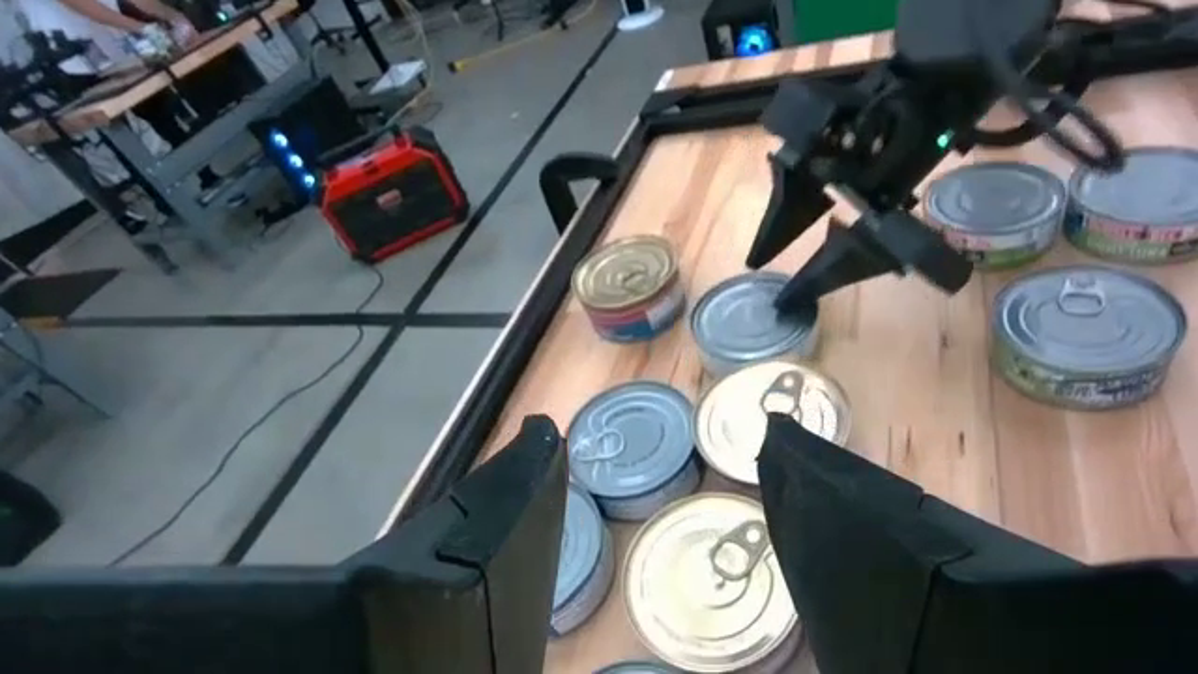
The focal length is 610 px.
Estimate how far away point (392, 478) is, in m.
1.660
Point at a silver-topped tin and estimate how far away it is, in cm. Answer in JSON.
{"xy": [1088, 321], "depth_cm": 33.0}
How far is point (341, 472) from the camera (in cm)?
174.4
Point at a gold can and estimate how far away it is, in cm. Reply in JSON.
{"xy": [783, 386], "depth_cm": 35.4}
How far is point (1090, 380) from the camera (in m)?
0.311
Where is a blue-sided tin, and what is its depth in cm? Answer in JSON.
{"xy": [588, 551], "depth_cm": 32.9}
